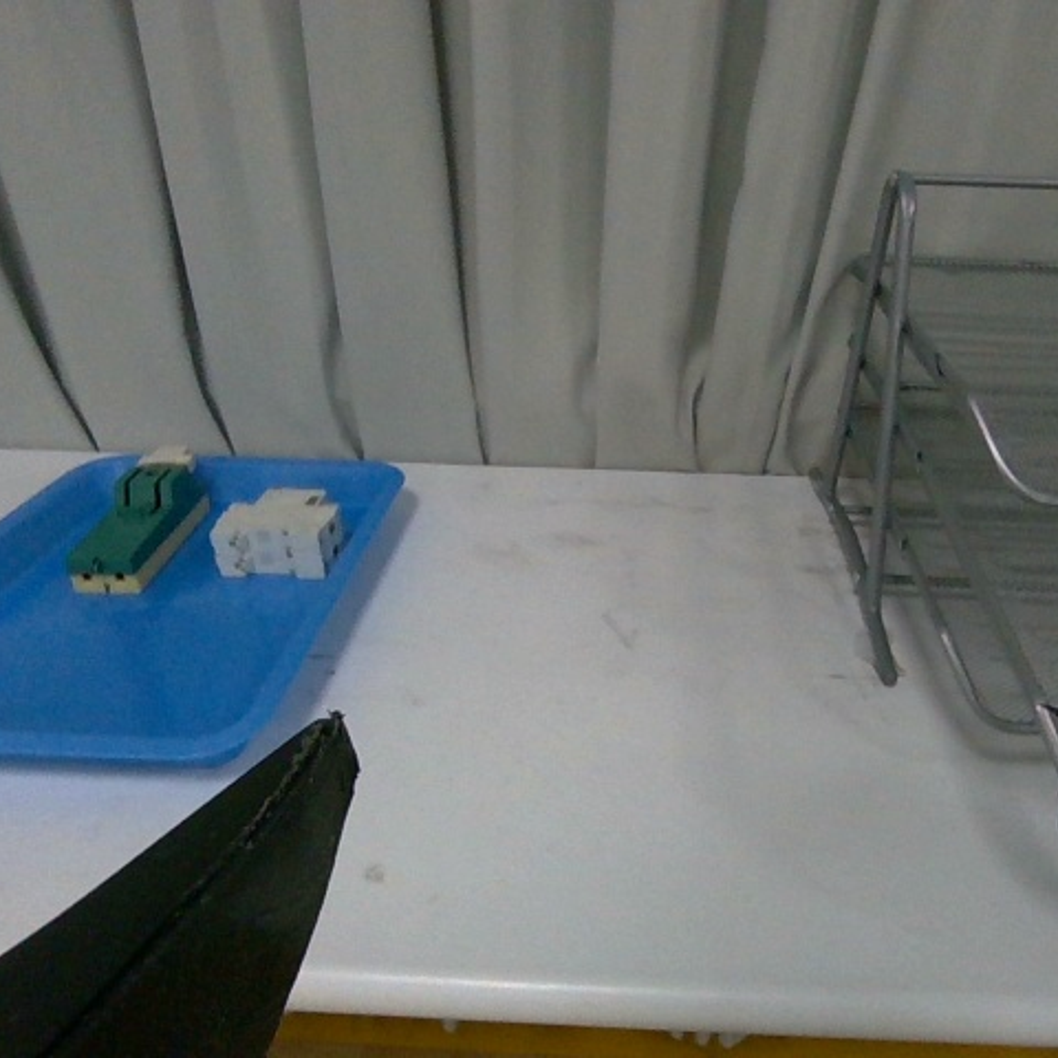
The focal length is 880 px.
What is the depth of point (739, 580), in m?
0.612
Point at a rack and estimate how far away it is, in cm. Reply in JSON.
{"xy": [882, 439], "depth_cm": 54.1}
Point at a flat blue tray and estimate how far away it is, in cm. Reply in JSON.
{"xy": [45, 662], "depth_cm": 52.2}
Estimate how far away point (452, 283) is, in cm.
65.7
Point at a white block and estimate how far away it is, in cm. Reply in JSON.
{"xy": [276, 536], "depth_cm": 57.6}
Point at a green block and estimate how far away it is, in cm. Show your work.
Position in the image: (131, 532)
Edges: (113, 509), (172, 555)
Span in pixels = √((172 − 113)² + (555 − 509)²) = 75 px
Actual span ≈ 5.3 cm
Depth = focal length × actual span / span in pixels = 880 × 5.3 / 75 = 62.2 cm
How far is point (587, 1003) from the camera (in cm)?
35.4
